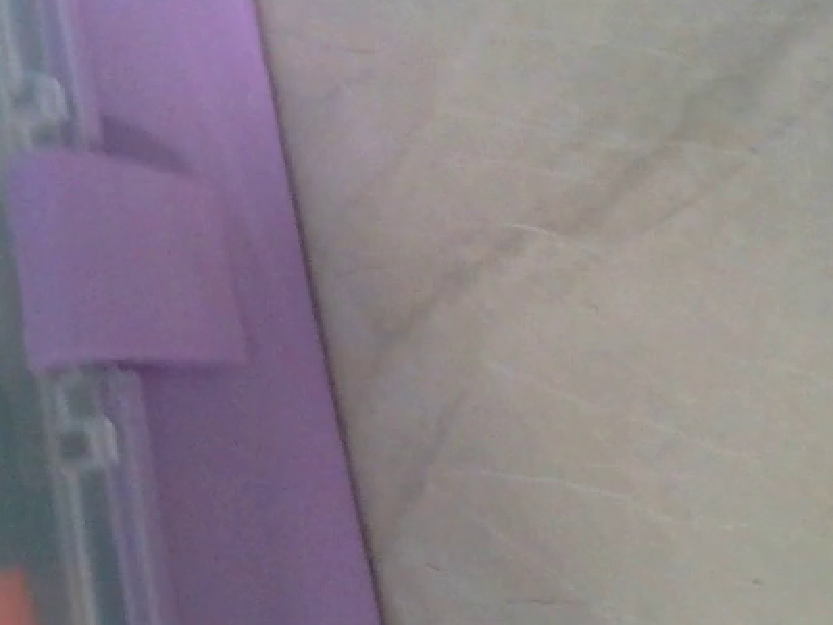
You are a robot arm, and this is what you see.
**Question:** The purple latch at (123, 261) less wide than 10 cm? (Y/N)
**Answer:** Y

**Question:** Depth reading at the purple latch at (123, 261)? Measure in centimetres. Number only.
**Answer:** 18.2

